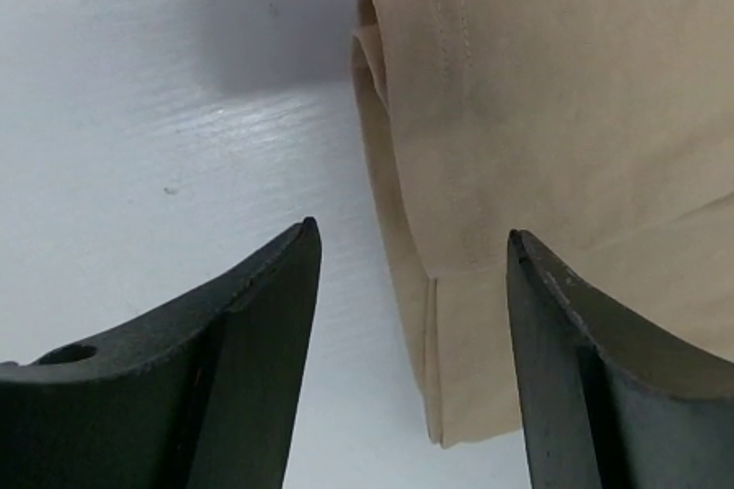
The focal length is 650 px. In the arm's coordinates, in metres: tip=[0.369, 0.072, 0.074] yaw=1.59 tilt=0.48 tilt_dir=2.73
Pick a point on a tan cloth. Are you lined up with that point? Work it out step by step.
Tan cloth: at (711, 102)
Where the gripper would land: (382, 144)
Offset right in the picture ≈ 0.101 m
Offset up in the picture ≈ 0.013 m
Picture right, in the arm's axes = (cos(yaw), sin(yaw)) = (cos(1.59), sin(1.59)) = (-0.019, 1.000)
Picture up, in the arm's axes = (-sin(yaw), cos(yaw)) = (-1.000, -0.019)
Move = offset right * picture right + offset up * picture up = 0.101 * (-0.019, 1.000) + 0.013 * (-1.000, -0.019) = (-0.015, 0.101) m
Goal = tip + move = (0.369, 0.072) + (-0.015, 0.101) = (0.354, 0.173) m
Distance to move = sqrt((-0.015)^2 + 0.101^2) = 0.102 m
Lined up (within 0.02 m)? 0.102 >= 0.02, so no
